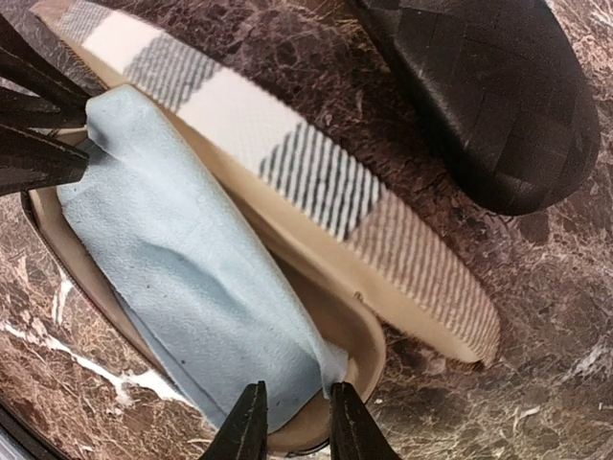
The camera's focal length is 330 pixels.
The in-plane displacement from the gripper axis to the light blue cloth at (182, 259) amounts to 4.0 centimetres to the left and 3.2 centimetres up.
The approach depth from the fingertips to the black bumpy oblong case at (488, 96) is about 2.0 centimetres.
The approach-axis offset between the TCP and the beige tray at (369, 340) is 1.2 centimetres.
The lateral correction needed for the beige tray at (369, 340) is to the right.
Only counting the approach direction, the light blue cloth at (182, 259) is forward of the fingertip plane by 3.1 centimetres.
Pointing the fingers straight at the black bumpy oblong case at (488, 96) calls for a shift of 5.2 centimetres to the right and 8.8 centimetres up.
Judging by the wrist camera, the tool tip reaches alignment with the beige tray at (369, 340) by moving up.
